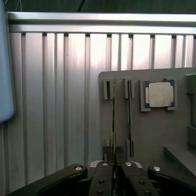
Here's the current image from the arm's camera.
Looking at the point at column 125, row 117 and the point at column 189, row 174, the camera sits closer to the point at column 189, row 174.
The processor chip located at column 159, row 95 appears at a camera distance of 27.8 centimeters.
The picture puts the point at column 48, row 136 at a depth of 31.0 centimeters.
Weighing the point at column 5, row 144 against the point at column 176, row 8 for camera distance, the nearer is the point at column 5, row 144.
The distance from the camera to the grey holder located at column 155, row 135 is 29.6 centimeters.
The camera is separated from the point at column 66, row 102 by 30.6 centimeters.
